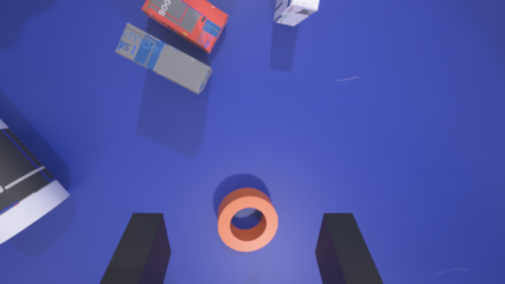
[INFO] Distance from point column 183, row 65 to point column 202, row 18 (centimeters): 6.5
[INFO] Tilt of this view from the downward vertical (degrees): 15
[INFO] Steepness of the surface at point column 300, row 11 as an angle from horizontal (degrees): 90
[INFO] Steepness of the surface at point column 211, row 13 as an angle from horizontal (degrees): 0
